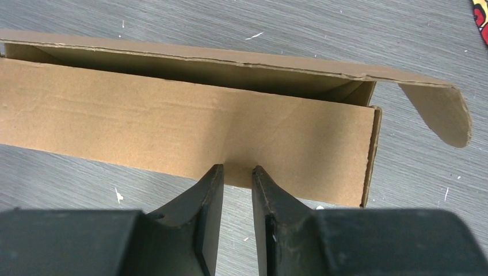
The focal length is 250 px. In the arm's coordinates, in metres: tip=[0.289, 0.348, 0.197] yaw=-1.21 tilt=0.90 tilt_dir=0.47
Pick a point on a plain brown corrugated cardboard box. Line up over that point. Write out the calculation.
Plain brown corrugated cardboard box: pixel (171, 109)
Where the gripper would land: (236, 170)
Error right in the picture ≈ -0.040 m
Error up in the picture ≈ 0.038 m
Picture right, in the arm's axes = (cos(yaw), sin(yaw)) = (cos(-1.21), sin(-1.21)) = (0.353, -0.936)
Picture up, in the arm's axes = (-sin(yaw), cos(yaw)) = (0.936, 0.353)
Move = error right * picture right + error up * picture up = -0.040 * (0.353, -0.936) + 0.038 * (0.936, 0.353) = (0.021, 0.051) m
Goal = tip + move = (0.289, 0.348) + (0.021, 0.051) = (0.310, 0.399) m
Distance to move = sqrt(0.021^2 + 0.051^2) = 0.055 m
Lined up already (within 0.02 m)? 0.055 >= 0.02, so no
